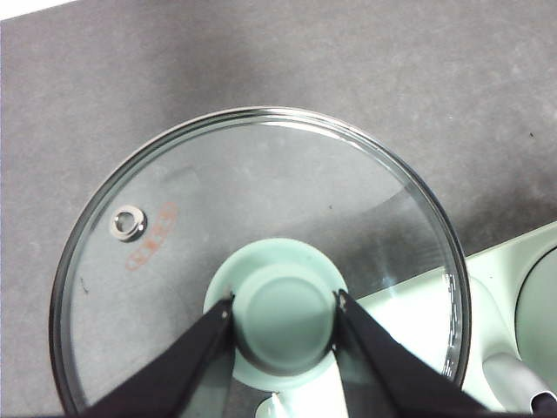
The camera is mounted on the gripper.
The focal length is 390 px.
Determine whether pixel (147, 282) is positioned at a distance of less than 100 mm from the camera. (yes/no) no
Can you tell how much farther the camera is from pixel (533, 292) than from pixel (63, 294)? 167 mm
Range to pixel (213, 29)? 411 mm
